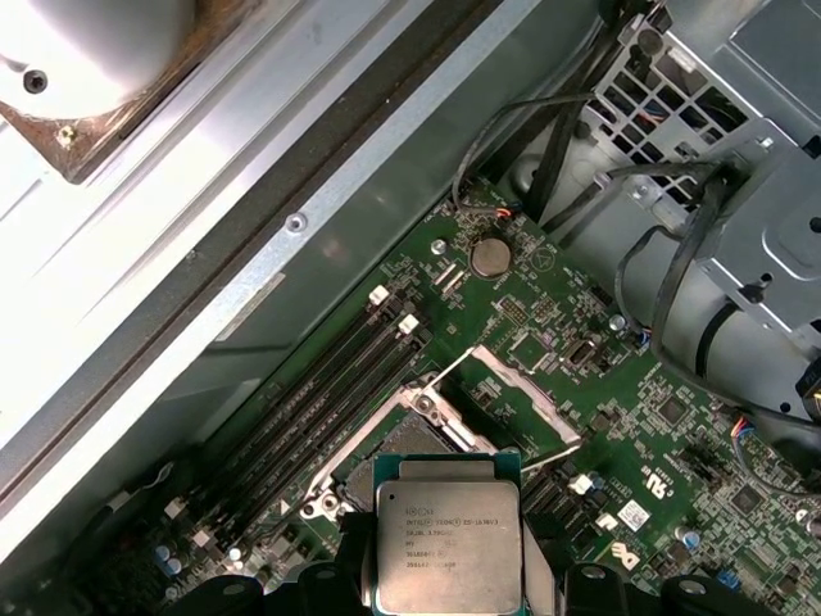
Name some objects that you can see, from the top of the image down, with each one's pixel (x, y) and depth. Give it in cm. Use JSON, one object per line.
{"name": "black cable", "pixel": [476, 144], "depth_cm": 22.7}
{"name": "black cable", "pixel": [507, 155], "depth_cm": 28.2}
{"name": "black cable", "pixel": [679, 170], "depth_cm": 24.0}
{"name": "black cable", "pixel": [545, 180], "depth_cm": 27.5}
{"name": "black cable", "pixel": [707, 214], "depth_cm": 19.1}
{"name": "black cable", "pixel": [620, 298], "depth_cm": 22.8}
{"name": "black cable", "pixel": [729, 309], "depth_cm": 26.5}
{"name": "green motherboard", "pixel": [479, 333], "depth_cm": 26.6}
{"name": "black RAM slot", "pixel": [296, 401], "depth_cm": 26.6}
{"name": "black RAM slot", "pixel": [321, 403], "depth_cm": 26.5}
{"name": "black cable", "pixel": [738, 451], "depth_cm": 24.3}
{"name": "black RAM slot", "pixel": [280, 463], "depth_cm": 26.5}
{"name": "black RAM slot", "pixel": [536, 483], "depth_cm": 25.7}
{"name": "black RAM slot", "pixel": [536, 501], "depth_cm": 25.7}
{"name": "black RAM slot", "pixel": [566, 507], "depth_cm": 25.5}
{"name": "black RAM slot", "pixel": [580, 520], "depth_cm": 25.6}
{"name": "metal CPU socket", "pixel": [445, 547], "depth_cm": 14.0}
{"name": "black cable", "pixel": [82, 547], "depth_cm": 22.4}

